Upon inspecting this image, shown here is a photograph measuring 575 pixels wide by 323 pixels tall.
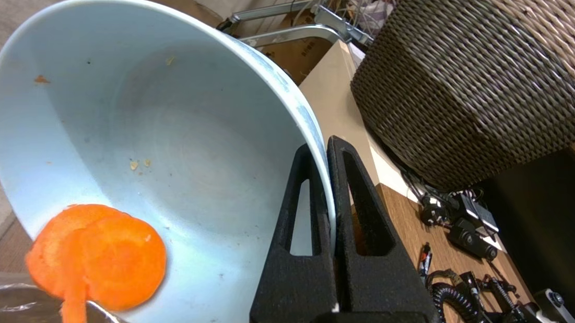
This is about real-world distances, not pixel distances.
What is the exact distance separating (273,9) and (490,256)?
46.99 inches

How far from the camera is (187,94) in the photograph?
15.1 cm

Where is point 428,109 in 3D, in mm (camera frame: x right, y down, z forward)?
(231, -86, 547)

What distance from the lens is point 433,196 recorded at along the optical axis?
595 mm

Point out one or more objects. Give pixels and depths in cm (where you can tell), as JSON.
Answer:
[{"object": "scraps", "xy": [100, 258]}, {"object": "dish", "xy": [161, 131], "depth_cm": 16.4}]

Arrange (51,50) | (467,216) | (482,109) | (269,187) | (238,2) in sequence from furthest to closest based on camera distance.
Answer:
(238,2)
(467,216)
(482,109)
(269,187)
(51,50)

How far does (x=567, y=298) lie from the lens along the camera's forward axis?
1.973 ft

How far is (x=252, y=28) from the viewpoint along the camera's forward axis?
156.6 centimetres

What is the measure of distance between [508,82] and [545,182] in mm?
398

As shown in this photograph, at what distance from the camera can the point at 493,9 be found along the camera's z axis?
1.514 ft

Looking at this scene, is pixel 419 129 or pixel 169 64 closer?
pixel 169 64

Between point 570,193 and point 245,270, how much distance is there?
0.795m

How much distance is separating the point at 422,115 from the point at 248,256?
46.9cm

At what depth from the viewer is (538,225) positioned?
702mm

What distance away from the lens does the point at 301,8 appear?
4.312 feet

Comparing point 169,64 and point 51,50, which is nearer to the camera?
point 51,50

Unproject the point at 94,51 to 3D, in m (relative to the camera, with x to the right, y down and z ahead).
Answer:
(-0.071, -0.040, 0.125)

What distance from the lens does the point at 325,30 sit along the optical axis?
39.66 inches
